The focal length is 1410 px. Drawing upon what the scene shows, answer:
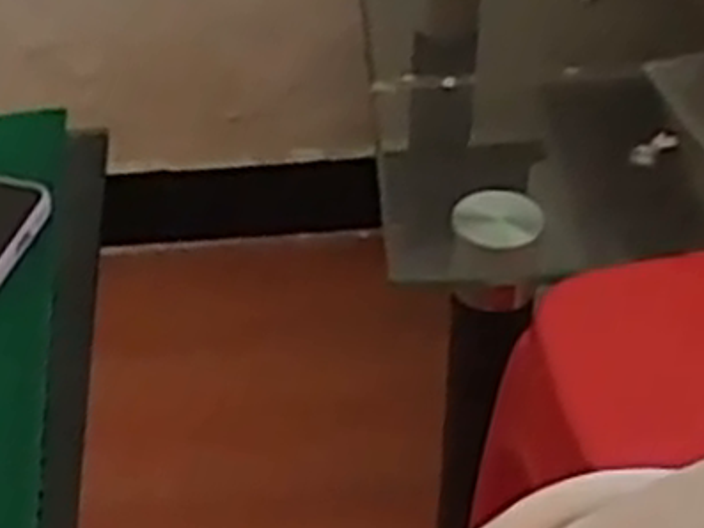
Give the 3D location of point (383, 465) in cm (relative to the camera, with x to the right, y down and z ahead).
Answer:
(3.6, 23.0, 161.4)

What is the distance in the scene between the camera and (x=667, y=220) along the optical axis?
4.707 ft

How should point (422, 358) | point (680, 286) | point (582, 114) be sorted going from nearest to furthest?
1. point (680, 286)
2. point (582, 114)
3. point (422, 358)

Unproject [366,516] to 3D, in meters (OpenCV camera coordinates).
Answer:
(0.015, 0.262, 1.467)

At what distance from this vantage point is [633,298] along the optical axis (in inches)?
42.80

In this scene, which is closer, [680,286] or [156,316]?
[680,286]

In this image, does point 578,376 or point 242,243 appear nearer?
point 578,376

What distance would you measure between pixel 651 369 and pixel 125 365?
2.439 feet

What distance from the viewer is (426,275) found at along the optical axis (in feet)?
3.76

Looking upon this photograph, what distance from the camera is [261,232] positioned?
5.801 ft

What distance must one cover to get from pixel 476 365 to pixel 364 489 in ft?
1.38

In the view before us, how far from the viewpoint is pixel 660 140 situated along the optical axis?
1234 millimetres

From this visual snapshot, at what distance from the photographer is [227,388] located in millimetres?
1685

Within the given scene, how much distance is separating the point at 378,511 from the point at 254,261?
42.8 cm

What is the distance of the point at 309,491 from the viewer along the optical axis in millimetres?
1611

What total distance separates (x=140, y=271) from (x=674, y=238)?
0.66m

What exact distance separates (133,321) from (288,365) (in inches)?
7.66

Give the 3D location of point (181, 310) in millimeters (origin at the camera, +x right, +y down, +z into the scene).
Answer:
(-209, 58, 1732)

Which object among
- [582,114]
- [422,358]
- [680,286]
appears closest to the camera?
[680,286]

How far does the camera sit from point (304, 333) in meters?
1.74

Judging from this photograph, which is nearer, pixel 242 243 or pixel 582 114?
pixel 582 114

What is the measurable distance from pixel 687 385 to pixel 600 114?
333 millimetres

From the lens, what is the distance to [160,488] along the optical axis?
1.58m
